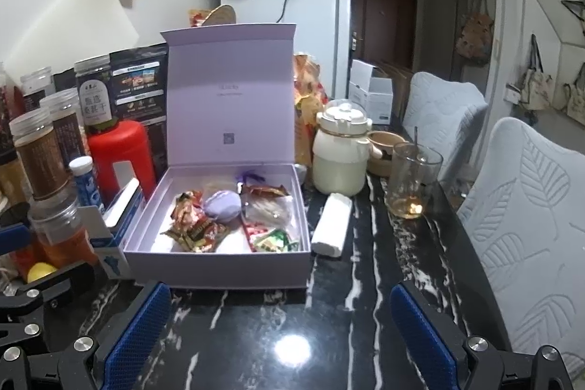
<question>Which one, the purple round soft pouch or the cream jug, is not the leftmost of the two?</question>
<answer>the cream jug</answer>
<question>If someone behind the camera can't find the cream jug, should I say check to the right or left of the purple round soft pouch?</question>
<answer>right</answer>
